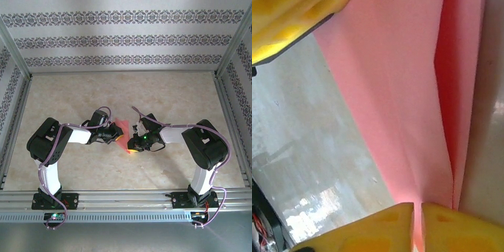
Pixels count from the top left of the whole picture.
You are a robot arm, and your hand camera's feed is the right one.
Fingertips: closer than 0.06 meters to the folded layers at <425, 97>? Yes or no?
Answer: yes
